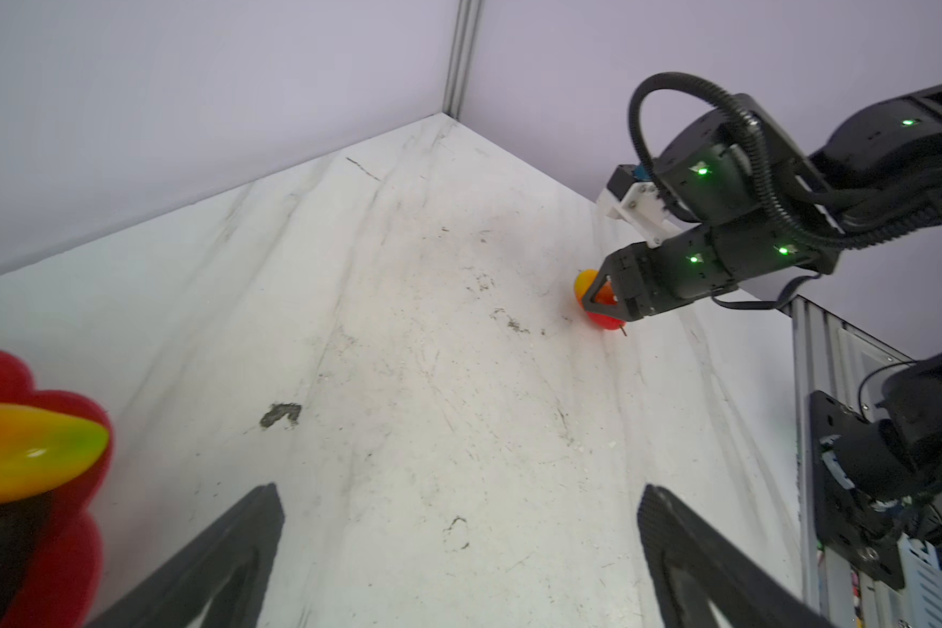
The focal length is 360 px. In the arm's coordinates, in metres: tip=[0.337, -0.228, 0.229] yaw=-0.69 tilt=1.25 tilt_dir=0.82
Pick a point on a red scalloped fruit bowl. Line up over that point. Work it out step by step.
Red scalloped fruit bowl: at (50, 604)
Spot straight below the gripper: (397, 618)
Error right in the image ≈ -0.181 m
Error up in the image ≈ 0.000 m
Image right, in the arm's axes = (cos(yaw), sin(yaw)) = (cos(-0.69), sin(-0.69)) = (0.771, -0.637)
Image up, in the arm's axes = (-sin(yaw), cos(yaw)) = (0.637, 0.771)
Move = error right × image right + error up × image up = -0.181 × (0.771, -0.637) + 0.000 × (0.637, 0.771) = (-0.140, 0.115) m
New position = tip + move = (0.337, -0.228) + (-0.140, 0.115) = (0.197, -0.113) m
Distance to move = √((-0.140)² + 0.115²) = 0.181 m
Lined up already (within 0.02 m)? 0.181 ≥ 0.02, so no
